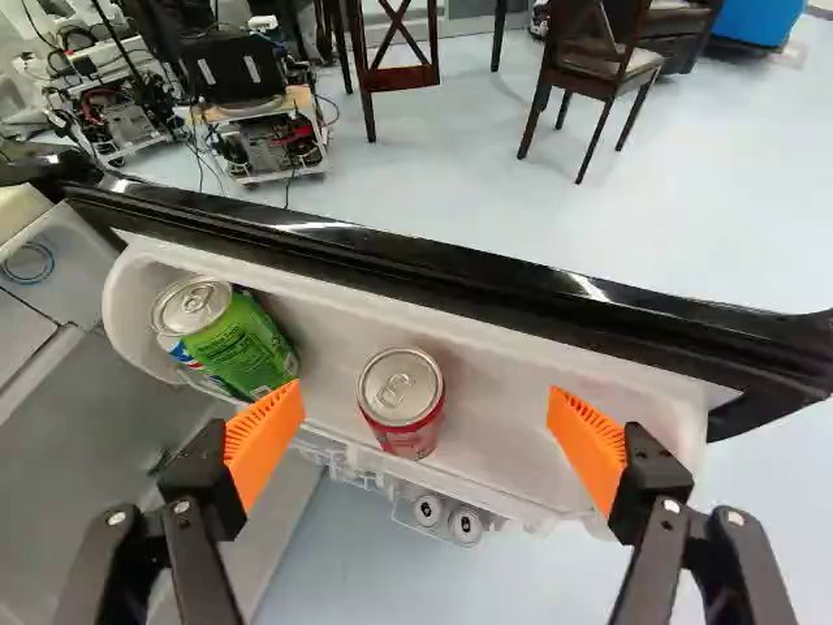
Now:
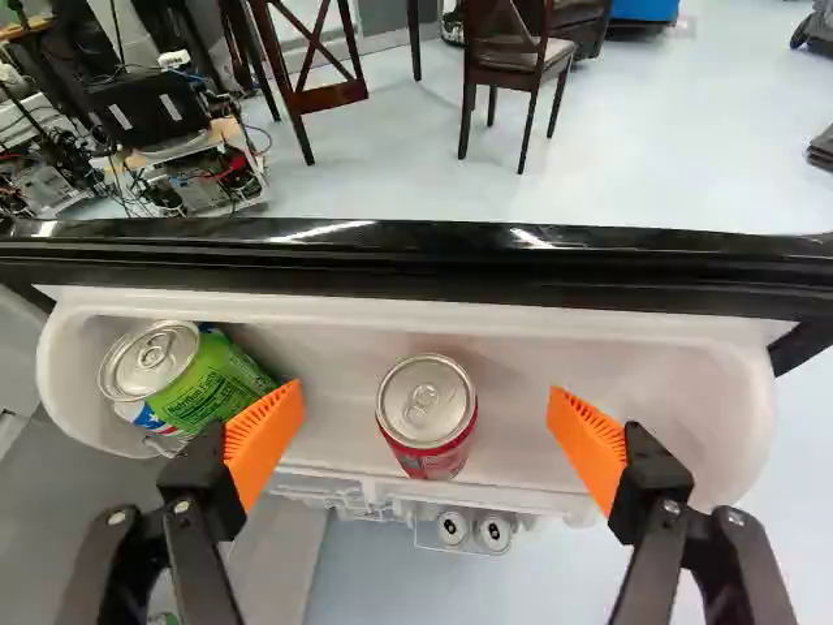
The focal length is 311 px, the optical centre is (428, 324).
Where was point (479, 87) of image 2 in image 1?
[554, 89]
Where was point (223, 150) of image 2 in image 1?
[293, 116]
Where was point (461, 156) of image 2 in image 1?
[520, 156]
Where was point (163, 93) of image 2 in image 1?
[247, 54]
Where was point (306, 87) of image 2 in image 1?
[380, 66]
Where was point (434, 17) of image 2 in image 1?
[524, 7]
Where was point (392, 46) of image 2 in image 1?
[475, 32]
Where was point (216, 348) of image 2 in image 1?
[243, 307]
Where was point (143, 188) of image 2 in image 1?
[216, 140]
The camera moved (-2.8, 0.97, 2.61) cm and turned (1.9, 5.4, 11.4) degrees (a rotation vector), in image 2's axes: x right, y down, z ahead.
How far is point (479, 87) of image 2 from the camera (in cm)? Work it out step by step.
Same point in image 1: (554, 89)
Lens distortion: small
Corrected for the turn = (554, 89) rotated by (-1.9, -5.4, -11.4) degrees = (474, 94)
Parallax in y = 94 - 87 = 7 px, too small to triangulate
Depth ≈ 213.0 cm
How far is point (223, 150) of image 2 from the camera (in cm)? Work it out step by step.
Same point in image 1: (293, 116)
Lens distortion: small
Corrected for the turn = (293, 116) rotated by (-1.9, -5.4, -11.4) degrees = (220, 154)
Parallax in y = 154 - 150 = 4 px, too small to triangulate
Depth ≈ 127.5 cm
